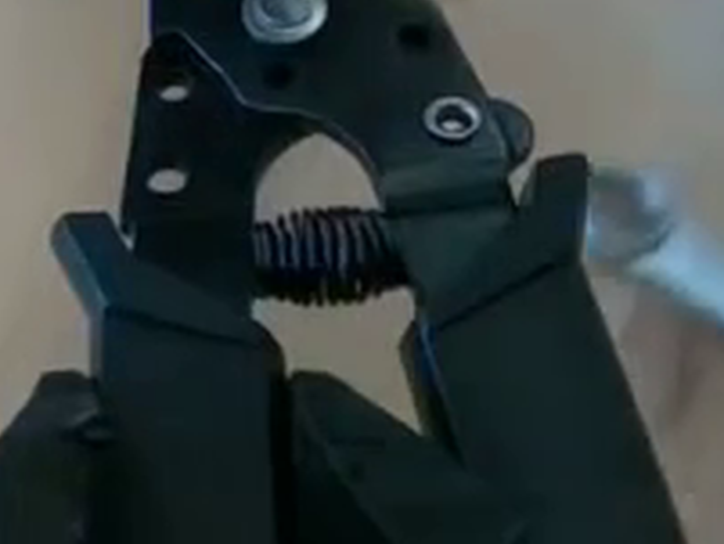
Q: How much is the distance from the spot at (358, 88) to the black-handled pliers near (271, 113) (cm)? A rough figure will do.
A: ~1 cm
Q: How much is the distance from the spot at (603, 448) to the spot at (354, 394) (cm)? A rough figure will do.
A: ~2 cm
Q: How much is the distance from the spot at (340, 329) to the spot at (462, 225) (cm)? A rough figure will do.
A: ~7 cm
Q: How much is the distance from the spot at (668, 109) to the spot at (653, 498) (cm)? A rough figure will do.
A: ~12 cm
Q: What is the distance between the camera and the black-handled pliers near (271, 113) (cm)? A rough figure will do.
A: ~11 cm
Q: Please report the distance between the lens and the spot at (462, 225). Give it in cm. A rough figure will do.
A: ~11 cm
